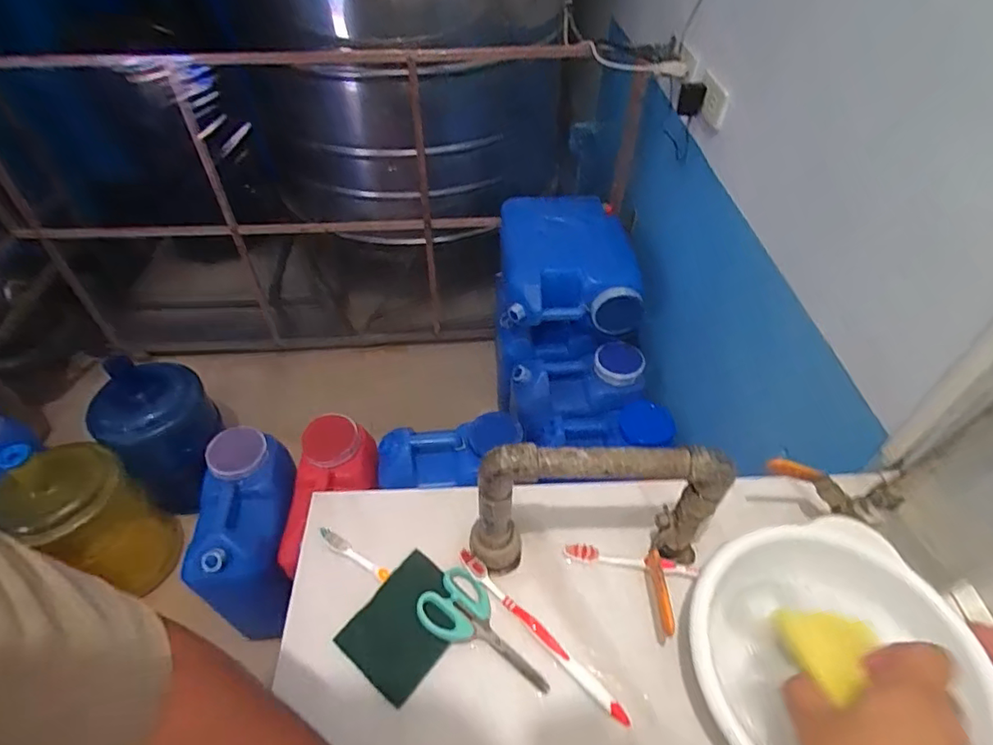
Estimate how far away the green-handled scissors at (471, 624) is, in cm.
45.2
